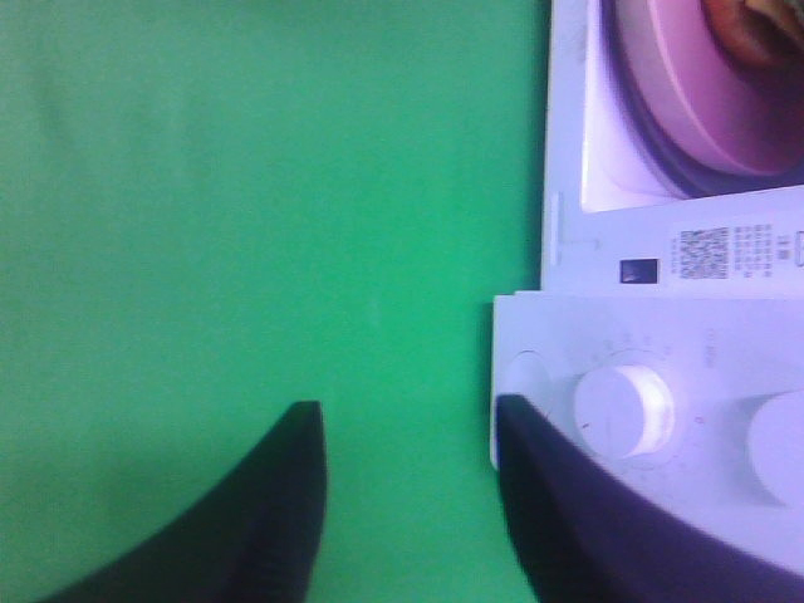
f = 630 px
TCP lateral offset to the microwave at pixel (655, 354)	10.4 cm right.
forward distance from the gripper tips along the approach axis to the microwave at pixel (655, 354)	12.4 cm.
